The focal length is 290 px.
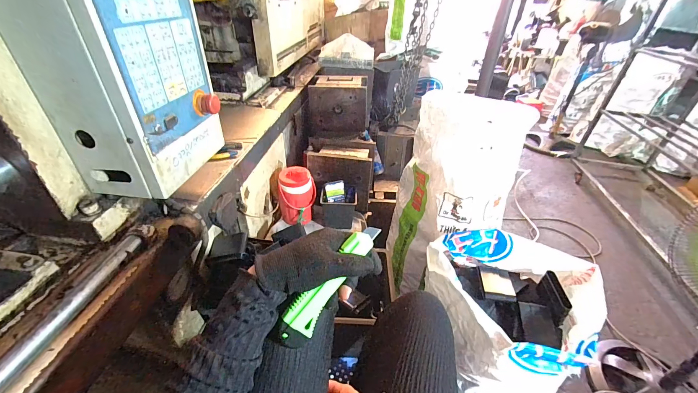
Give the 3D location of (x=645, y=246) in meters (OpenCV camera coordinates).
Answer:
(1.650, 0.276, 1.633)

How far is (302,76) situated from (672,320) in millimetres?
2097

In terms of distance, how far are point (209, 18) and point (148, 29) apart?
88.0 centimetres

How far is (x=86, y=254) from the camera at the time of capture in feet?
1.66

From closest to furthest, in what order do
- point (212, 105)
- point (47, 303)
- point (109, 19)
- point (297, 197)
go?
1. point (109, 19)
2. point (47, 303)
3. point (212, 105)
4. point (297, 197)

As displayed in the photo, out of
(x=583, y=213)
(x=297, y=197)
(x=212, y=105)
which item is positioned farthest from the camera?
(x=583, y=213)

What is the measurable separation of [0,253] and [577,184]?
2.82 metres

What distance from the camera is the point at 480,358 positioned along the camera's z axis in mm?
614

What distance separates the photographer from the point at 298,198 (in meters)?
1.03

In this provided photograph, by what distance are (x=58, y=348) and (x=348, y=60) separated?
1459mm

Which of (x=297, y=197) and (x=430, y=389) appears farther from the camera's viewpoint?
(x=297, y=197)

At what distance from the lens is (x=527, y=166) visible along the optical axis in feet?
7.85

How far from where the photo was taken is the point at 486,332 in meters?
0.58

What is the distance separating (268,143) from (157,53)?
1.817 ft

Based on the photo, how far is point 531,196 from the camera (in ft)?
6.89

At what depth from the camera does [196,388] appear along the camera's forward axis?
0.869ft

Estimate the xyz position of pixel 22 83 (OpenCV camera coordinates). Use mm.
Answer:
(-451, -156, 405)

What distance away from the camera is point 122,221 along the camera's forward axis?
1.787ft

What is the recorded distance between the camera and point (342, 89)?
4.207 ft

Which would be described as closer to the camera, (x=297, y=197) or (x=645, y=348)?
(x=297, y=197)

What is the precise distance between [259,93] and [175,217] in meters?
0.76

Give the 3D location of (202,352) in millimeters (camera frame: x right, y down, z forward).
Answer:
(-138, 147, 276)

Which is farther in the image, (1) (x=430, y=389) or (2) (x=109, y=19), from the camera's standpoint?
(1) (x=430, y=389)
